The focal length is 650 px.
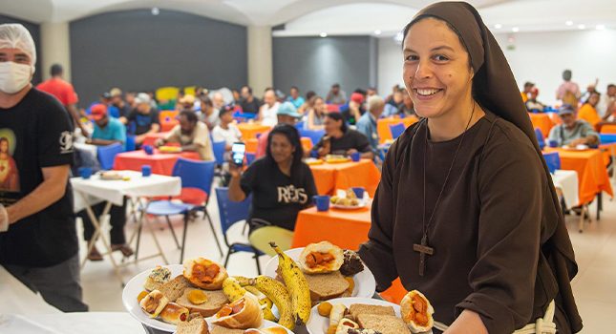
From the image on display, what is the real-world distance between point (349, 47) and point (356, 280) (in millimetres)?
20362

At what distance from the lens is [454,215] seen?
138cm

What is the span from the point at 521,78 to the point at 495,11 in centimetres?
473

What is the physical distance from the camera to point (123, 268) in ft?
17.5

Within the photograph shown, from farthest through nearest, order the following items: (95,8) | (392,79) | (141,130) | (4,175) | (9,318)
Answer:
(392,79) → (95,8) → (141,130) → (4,175) → (9,318)

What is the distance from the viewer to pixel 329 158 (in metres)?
6.16

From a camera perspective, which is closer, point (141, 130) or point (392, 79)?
point (141, 130)

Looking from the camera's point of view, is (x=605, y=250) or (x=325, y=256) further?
(x=605, y=250)

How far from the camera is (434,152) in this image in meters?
1.46

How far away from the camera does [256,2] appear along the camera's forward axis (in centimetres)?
1791

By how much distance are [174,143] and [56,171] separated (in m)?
4.96

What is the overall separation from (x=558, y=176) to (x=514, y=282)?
481 centimetres

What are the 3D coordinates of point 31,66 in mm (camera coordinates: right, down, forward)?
(-1067, -388, 2496)

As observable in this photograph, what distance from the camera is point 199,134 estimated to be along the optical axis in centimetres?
726

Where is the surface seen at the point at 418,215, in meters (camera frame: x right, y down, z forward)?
(0.25, 0.11, 1.47)

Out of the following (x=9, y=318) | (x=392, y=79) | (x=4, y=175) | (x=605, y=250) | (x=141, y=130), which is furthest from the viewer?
(x=392, y=79)

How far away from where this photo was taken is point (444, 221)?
1.39 metres

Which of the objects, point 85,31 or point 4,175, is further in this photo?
point 85,31

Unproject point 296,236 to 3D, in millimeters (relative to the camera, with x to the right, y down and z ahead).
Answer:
(-71, 426, 3988)

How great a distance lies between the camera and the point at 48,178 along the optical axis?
246 cm

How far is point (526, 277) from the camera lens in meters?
1.24

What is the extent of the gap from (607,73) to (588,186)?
1385 cm

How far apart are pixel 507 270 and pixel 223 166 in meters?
7.20
